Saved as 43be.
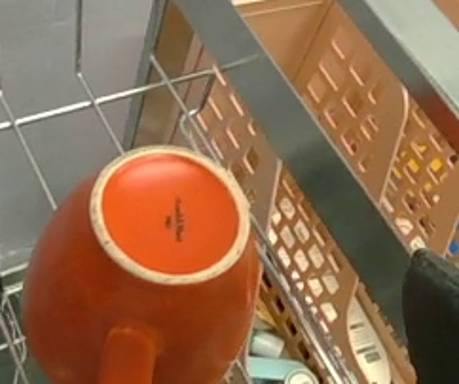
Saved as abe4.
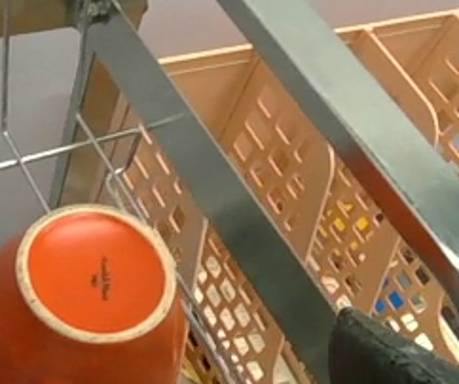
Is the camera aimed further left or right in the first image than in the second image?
left

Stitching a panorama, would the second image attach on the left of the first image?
no

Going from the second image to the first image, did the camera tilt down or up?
down

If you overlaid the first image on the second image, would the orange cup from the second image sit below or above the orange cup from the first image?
below

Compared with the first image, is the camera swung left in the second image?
no

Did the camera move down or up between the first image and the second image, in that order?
up

